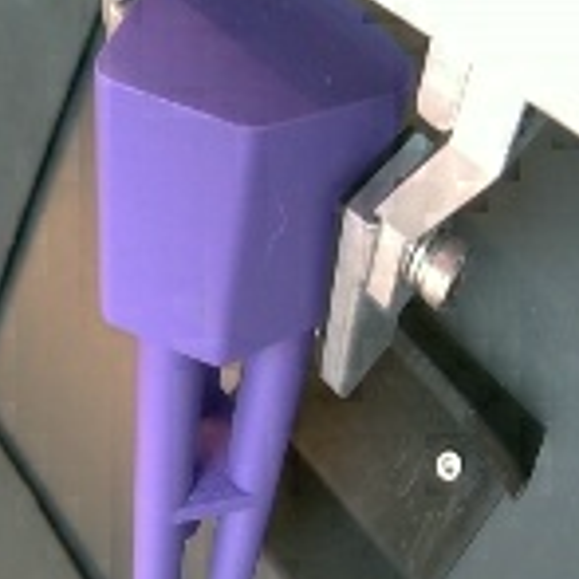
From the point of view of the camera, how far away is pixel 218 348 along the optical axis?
0.422 ft

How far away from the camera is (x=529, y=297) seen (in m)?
0.265

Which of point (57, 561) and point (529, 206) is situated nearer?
point (529, 206)

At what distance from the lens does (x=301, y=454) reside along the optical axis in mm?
301

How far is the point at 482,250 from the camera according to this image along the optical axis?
0.273 meters

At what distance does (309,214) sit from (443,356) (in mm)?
137

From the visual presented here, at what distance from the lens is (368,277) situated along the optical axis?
0.121m

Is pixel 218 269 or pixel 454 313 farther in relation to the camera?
pixel 454 313

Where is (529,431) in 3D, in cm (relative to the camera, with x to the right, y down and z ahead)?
(9.3, 4.2, 24.5)

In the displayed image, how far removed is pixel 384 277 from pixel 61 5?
11.78 inches

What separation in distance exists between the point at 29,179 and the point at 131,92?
29.6cm

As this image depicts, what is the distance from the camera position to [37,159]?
373mm

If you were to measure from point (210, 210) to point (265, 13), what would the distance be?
3.9 cm

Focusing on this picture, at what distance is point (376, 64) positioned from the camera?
0.434 feet

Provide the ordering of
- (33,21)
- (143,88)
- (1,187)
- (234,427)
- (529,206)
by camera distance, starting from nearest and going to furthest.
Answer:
(143,88)
(234,427)
(529,206)
(33,21)
(1,187)

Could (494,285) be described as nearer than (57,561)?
Yes

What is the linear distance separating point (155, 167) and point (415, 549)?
0.688 feet

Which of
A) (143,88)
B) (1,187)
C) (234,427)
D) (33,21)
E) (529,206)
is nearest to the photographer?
(143,88)

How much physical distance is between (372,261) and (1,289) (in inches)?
13.90

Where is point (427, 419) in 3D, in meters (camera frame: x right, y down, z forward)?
(0.060, 0.043, 0.275)

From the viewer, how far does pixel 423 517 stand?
0.277 metres

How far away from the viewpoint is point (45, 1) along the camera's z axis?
1.134ft

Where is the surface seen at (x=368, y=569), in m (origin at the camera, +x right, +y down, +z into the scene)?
(0.036, 0.097, 0.279)
